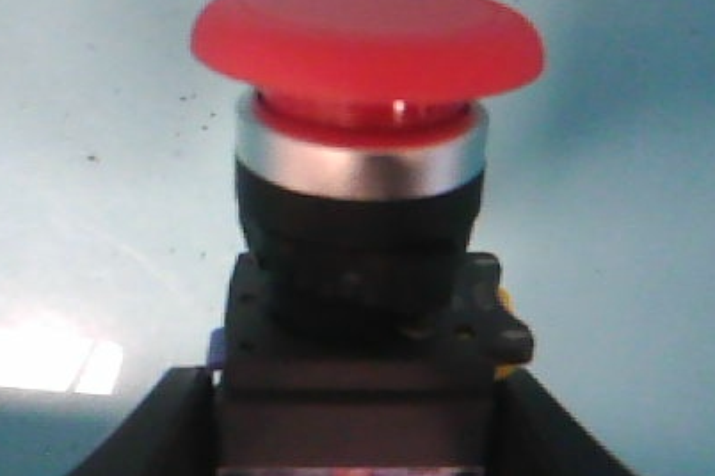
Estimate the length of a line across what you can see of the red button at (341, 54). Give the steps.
True size ≈ 3.7 cm
Opposite edges: (196, 54), (541, 54)
Size in the image = 541 − 196 = 345 px
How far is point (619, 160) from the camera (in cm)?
19.1
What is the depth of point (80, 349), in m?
0.189
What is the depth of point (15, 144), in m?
0.180
